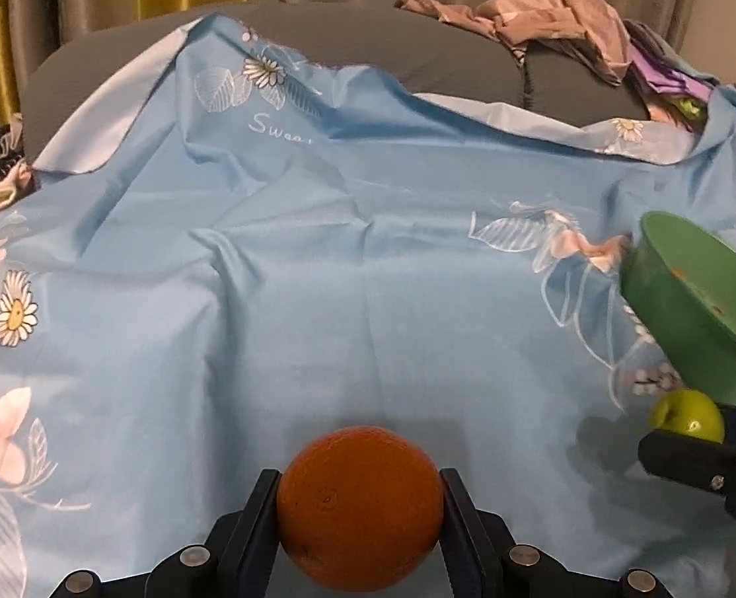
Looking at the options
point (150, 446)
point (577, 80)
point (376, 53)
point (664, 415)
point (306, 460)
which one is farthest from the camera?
point (577, 80)

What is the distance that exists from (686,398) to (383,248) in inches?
8.78

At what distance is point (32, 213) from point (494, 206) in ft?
1.643

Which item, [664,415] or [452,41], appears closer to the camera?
[664,415]

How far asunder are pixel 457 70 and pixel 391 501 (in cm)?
61.0

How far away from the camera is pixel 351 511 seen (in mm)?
83

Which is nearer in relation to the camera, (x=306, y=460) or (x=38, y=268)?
(x=306, y=460)

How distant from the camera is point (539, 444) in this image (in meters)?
0.200

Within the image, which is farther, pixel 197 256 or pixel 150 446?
pixel 197 256

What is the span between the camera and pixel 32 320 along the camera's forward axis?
226mm

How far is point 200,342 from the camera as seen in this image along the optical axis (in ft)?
0.643

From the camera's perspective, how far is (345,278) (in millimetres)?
290

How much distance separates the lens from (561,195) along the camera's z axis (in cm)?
44.7

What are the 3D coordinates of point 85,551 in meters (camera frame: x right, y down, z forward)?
(-0.133, 0.109, 0.127)

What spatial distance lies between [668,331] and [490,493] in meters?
0.178

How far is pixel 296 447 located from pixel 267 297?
11.3 centimetres

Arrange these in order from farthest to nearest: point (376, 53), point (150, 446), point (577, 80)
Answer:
point (577, 80) > point (376, 53) > point (150, 446)

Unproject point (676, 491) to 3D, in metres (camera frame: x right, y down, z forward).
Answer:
(0.182, 0.101, 0.167)

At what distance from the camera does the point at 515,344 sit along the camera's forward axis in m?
0.260

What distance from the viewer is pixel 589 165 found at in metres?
0.562

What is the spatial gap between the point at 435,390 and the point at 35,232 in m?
0.372

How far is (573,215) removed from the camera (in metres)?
0.406

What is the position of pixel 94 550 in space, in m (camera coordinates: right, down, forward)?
(-0.128, 0.108, 0.129)
